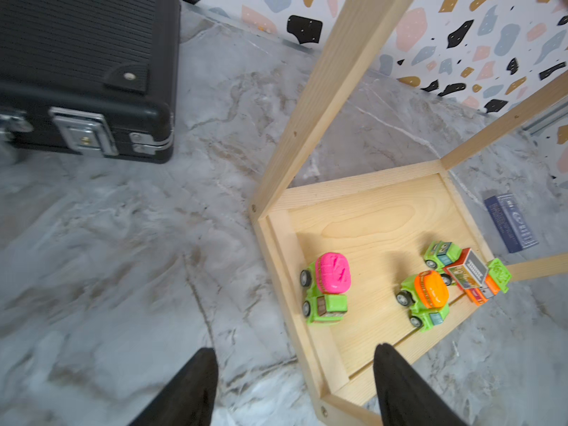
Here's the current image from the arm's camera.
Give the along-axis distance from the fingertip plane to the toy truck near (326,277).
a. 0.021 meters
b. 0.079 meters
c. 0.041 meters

b. 0.079 meters

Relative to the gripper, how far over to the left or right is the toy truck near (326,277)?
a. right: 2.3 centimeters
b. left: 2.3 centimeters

a. right: 2.3 centimeters

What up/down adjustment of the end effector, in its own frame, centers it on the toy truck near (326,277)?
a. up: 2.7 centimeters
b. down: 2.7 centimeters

b. down: 2.7 centimeters

